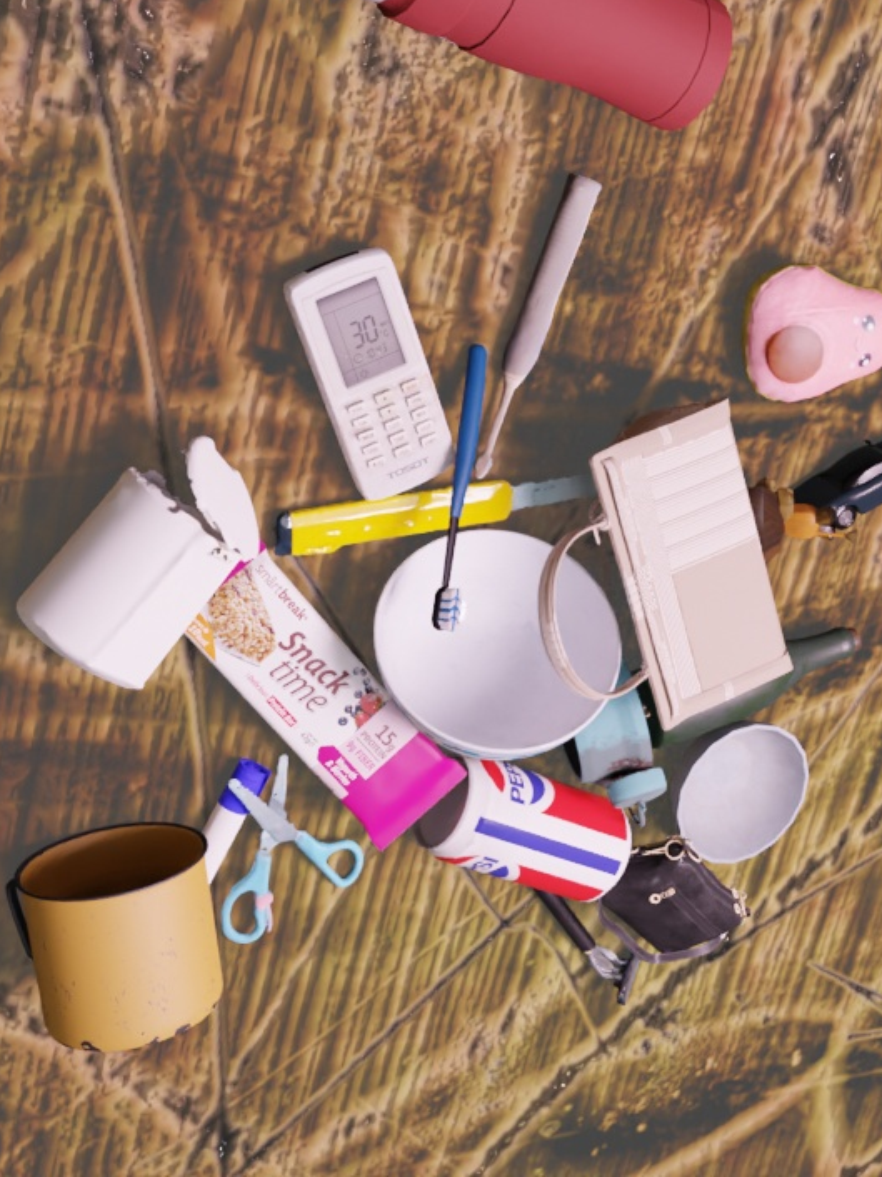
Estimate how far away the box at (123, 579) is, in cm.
80.0
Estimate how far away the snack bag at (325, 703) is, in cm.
88.8
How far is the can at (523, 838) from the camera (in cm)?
98.2
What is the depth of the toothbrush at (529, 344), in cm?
89.2
